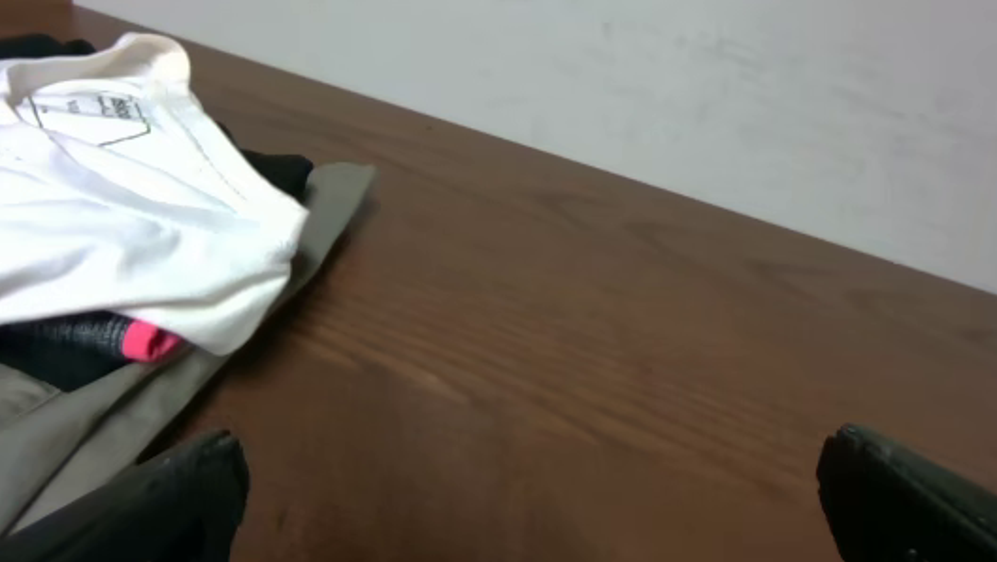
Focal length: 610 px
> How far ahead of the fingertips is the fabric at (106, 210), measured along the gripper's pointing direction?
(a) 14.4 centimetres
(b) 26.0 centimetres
(a)
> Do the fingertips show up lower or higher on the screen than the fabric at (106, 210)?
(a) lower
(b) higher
(a)
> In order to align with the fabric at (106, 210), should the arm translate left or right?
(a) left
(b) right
(a)
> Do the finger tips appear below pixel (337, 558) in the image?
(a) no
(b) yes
(a)
